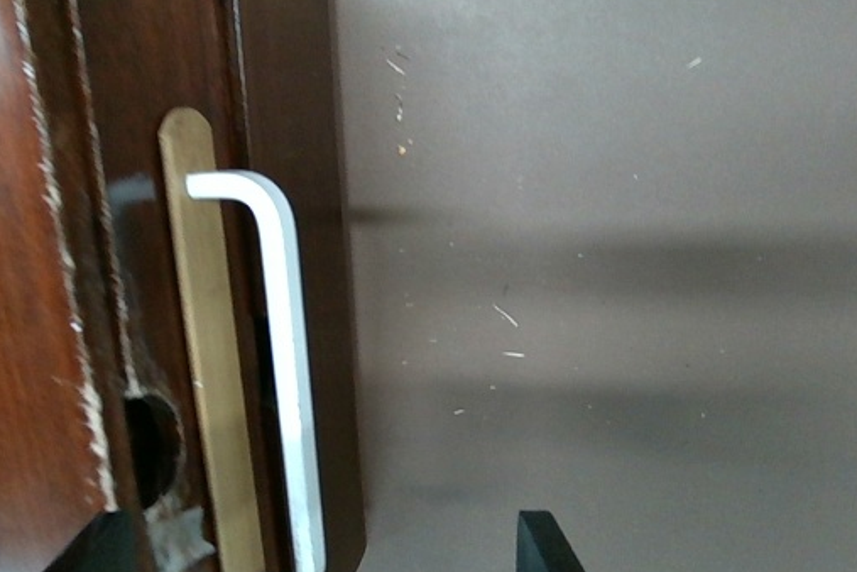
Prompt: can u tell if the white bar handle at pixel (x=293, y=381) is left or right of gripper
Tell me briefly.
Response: The white bar handle at pixel (x=293, y=381)? left.

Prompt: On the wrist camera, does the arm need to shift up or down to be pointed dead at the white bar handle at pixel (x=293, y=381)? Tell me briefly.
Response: Shift up.

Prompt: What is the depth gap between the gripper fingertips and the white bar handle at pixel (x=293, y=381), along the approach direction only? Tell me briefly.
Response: Estimated 0.06 m.

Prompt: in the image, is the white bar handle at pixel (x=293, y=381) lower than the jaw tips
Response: No.

